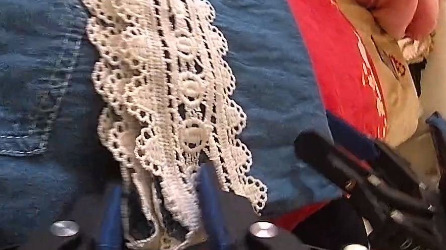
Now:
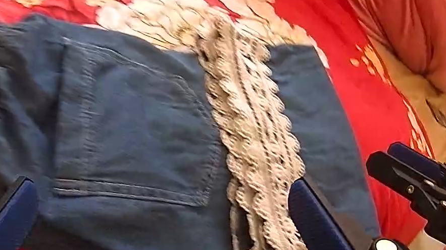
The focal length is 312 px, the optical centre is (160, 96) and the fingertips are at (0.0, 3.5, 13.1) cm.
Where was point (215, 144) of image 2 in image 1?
[73, 39]
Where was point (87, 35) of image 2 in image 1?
out of view
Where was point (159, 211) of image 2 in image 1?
out of view
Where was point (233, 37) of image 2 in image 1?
out of view
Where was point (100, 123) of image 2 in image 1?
out of view
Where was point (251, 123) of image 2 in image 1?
[143, 0]
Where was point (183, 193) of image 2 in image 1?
out of view
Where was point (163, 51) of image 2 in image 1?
out of view
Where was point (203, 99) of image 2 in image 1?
out of view
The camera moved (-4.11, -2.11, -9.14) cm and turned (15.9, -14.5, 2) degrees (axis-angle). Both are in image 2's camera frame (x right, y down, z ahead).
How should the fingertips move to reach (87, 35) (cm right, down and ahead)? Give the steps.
In image 1: out of view, so can't triangulate
Estimated depth ≈ 20.6 cm
Right of the camera ≈ -5.0 cm
Down from the camera ≈ -4.2 cm
From the fingertips = (right, down, depth) − fingertips = (-5.0, -4.2, 20.6) − (0.0, 3.5, 13.1) = (-5.0, -7.7, 7.5) cm
Is that point where the fingertips would close? no
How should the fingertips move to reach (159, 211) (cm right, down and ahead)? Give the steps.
In image 1: out of view, so can't triangulate
Estimated depth ≈ 15.8 cm
Right of the camera ≈ -0.1 cm
Down from the camera ≈ 6.1 cm
From the fingertips = (right, down, depth) − fingertips = (-0.1, 6.1, 15.8) − (0.0, 3.5, 13.1) = (-0.1, 2.6, 2.7) cm
Is that point where the fingertips would close? no
